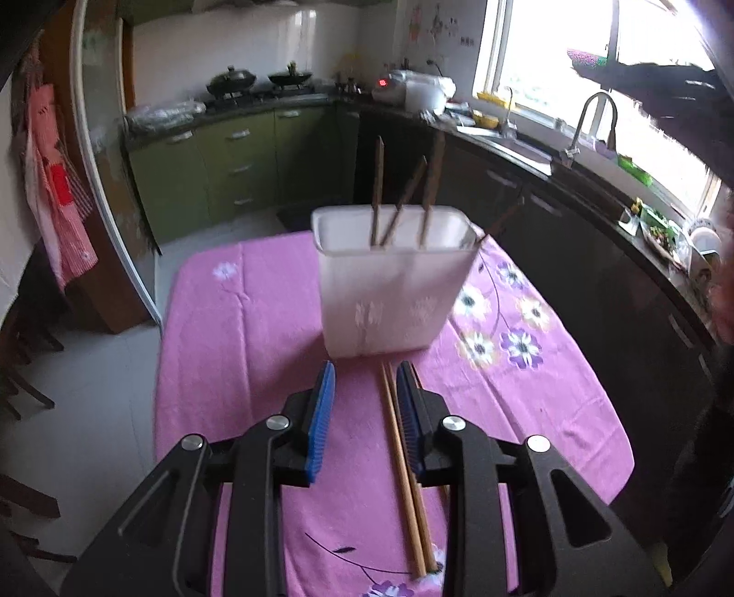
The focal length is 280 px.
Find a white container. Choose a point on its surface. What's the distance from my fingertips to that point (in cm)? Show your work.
Where the fingertips would meet: pixel (363, 374), depth ≈ 13.1 cm
White container: pixel (388, 299), depth ≈ 25.6 cm
Forward = object depth - fingertip depth = 25.6 - 13.1 = 12.5 cm
Right of the fingertips ≈ 2.2 cm
Down from the fingertips ≈ -3.6 cm
Distance = √(forward² + right² + down²) = √(12.5² + 2.2² + (-3.6)²) = 13.2 cm
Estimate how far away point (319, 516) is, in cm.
20.3
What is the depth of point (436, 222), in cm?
26.5
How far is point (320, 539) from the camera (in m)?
0.186
